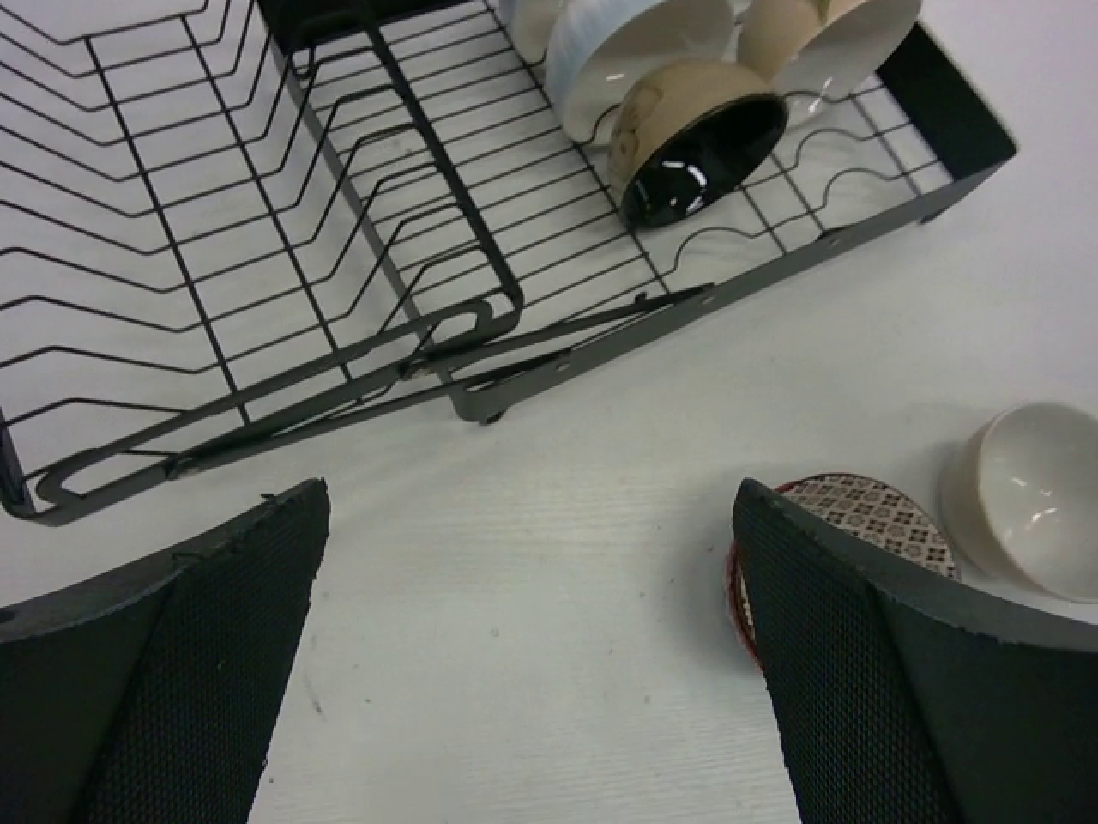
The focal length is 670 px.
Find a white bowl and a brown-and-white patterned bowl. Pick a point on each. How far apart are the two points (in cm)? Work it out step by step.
White bowl: pixel (1019, 488), depth: about 44.4 cm
Brown-and-white patterned bowl: pixel (860, 505), depth: about 34.7 cm
Gap across the image: about 15.3 cm
Depth gap = 44.4 - 34.7 = 9.7 cm
Total distance = sqrt(gap across the image^2 + depth gap^2) = sqrt(15.3^2 + 9.7^2) = 18.1 cm
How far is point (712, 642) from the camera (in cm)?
38.2
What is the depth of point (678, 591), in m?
0.39
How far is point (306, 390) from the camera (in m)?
0.38
